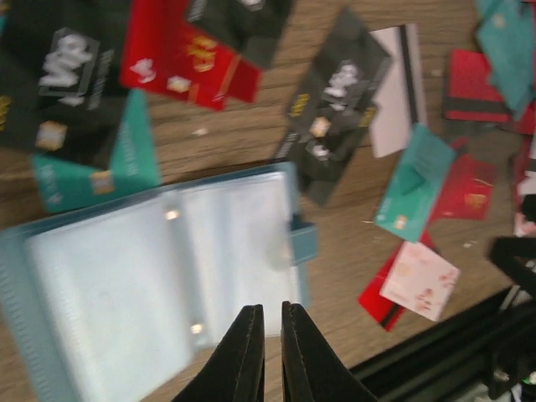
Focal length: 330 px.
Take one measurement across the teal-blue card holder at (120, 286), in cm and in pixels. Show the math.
Actual size ≈ 9.9 cm
Edges: (138, 193), (185, 366)
Size in the image = √((185 - 138)² + (366 - 193)²) = 179 px
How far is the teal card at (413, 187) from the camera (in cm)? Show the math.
Actual size ≈ 8.6 cm
Edges: (394, 234), (436, 136)
Size in the image = √((436 - 394)² + (234 - 136)²) = 107 px
Depth = focal length × actual size / size in the image = 330 × 8.6 / 107 = 26.5 cm
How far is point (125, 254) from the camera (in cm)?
15.2
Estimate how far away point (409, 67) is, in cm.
24.0
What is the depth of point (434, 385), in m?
0.322
